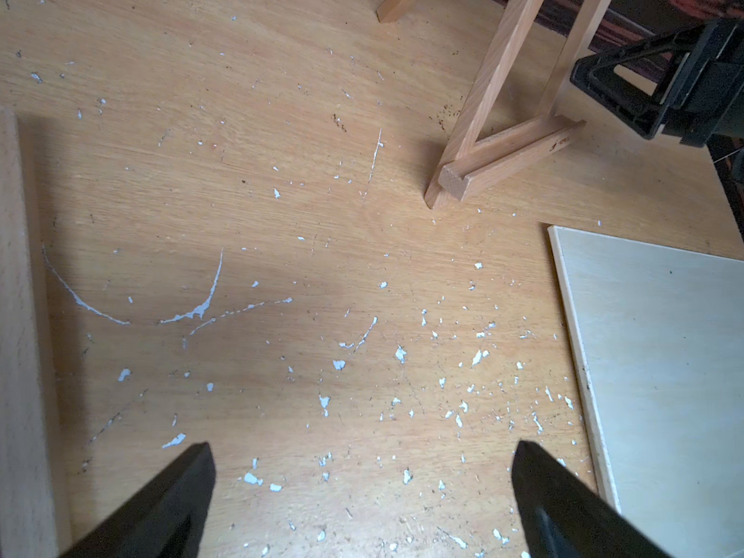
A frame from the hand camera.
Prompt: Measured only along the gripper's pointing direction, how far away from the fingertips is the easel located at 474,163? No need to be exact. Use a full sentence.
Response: The approach depth from the fingertips to the easel located at 474,163 is about 21 cm.

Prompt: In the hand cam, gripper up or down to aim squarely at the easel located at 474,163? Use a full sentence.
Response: For the jaws to point directly at the easel located at 474,163, the camera frame direction is up.

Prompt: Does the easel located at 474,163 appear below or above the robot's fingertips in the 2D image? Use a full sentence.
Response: The easel located at 474,163 appears above the robot's fingertips in the 2D image.

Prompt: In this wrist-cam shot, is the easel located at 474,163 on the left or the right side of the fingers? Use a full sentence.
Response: For alignment with the easel located at 474,163, the direction of travel is right.

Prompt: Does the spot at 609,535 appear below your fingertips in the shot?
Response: Yes.

